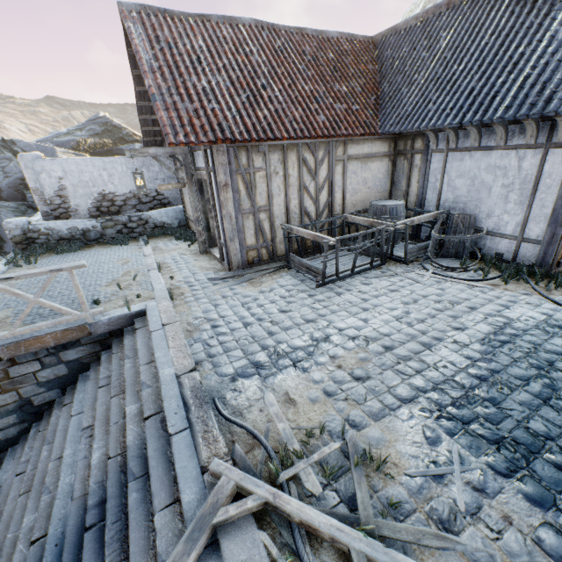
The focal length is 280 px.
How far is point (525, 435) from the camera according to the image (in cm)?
274

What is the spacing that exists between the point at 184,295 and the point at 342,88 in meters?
7.03

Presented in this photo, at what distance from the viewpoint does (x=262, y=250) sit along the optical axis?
23.4ft

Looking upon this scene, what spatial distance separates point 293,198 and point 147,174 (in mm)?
6916

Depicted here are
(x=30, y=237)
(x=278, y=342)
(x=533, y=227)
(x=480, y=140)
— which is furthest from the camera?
(x=30, y=237)

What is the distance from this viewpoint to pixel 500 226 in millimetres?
6293

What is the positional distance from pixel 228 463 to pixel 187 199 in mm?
9195

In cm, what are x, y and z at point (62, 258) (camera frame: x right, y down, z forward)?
(-716, -73, 922)

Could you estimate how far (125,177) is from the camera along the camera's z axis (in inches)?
418

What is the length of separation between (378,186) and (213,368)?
6999 millimetres

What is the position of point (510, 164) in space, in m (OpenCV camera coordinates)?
(4.78, -2.42, 5.84)

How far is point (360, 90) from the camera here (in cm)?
800

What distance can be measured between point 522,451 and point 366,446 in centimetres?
140

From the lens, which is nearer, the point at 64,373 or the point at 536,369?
the point at 536,369

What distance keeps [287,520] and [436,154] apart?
810 cm

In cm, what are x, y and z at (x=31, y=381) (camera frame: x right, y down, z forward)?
(-466, 188, 524)

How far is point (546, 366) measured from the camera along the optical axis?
11.6 ft

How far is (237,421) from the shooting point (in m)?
3.04

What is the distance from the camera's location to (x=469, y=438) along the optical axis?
9.03ft

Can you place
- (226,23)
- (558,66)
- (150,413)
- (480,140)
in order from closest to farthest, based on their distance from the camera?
(150,413), (558,66), (480,140), (226,23)

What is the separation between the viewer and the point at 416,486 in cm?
240

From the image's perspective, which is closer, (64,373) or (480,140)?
(64,373)

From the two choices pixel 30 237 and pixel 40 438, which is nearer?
pixel 40 438
